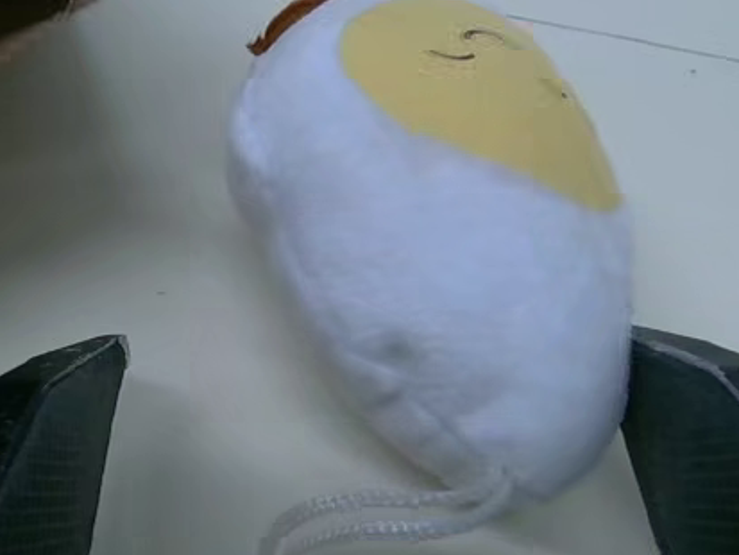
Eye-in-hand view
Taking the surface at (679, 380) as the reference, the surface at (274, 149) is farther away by 0.02 m.
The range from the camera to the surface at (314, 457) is 0.11 m.
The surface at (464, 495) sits 0.08 m from the camera.
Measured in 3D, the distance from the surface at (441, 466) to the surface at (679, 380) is 0.03 m.
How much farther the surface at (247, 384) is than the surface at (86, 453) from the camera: 0.03 m.
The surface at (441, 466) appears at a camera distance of 0.08 m.
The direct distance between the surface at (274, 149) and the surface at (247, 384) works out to 0.04 m.
